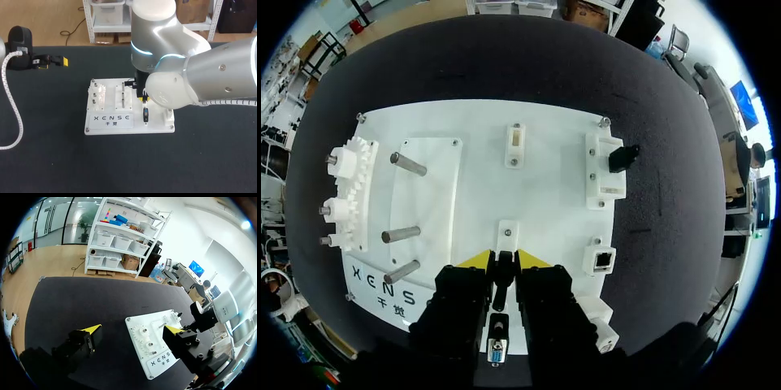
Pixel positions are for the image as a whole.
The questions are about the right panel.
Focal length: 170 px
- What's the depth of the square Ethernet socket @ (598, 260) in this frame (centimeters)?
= 11.4
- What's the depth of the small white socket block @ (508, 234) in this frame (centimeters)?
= 12.9
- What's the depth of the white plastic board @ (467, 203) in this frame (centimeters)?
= 13.4
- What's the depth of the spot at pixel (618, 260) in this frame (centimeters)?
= 13.8
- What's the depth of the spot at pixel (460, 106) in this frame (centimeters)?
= 14.3
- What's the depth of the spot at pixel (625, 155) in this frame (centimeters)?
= 9.4
